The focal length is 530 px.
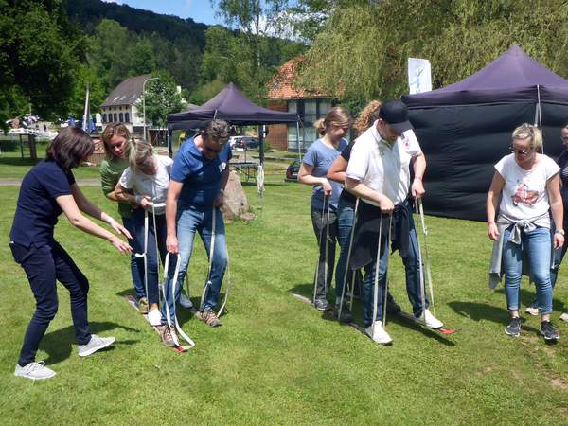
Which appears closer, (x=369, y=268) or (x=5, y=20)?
(x=369, y=268)

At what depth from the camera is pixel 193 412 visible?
336 cm

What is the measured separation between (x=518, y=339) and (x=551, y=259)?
32.0 inches

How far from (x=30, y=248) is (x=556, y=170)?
4001mm

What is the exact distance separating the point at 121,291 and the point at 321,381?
297 cm

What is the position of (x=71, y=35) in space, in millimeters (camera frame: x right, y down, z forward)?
(-11350, -9491, 28663)

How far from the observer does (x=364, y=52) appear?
17.9m

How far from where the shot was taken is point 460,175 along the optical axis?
1063cm

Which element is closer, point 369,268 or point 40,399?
point 40,399

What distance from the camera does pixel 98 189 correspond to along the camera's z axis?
15184 mm

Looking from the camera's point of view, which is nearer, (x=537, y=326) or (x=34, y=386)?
(x=34, y=386)

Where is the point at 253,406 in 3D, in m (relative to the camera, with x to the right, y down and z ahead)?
(-0.20, 1.25, 3.42)

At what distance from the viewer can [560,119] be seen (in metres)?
9.79

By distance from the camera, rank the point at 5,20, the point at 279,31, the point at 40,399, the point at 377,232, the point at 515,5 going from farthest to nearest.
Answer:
the point at 279,31 > the point at 5,20 > the point at 515,5 > the point at 377,232 > the point at 40,399

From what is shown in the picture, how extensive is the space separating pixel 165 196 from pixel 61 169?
43.9 inches

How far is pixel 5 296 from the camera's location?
5.54m

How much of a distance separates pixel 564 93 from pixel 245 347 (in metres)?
8.19

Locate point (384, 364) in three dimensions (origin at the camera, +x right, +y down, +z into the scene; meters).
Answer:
(0.77, 1.15, 3.99)

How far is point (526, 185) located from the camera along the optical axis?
4.28 meters

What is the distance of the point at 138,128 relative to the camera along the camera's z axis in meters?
72.5

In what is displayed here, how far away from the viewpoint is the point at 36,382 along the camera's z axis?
372 cm

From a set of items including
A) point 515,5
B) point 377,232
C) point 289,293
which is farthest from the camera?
point 515,5

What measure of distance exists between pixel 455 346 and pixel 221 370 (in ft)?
6.31
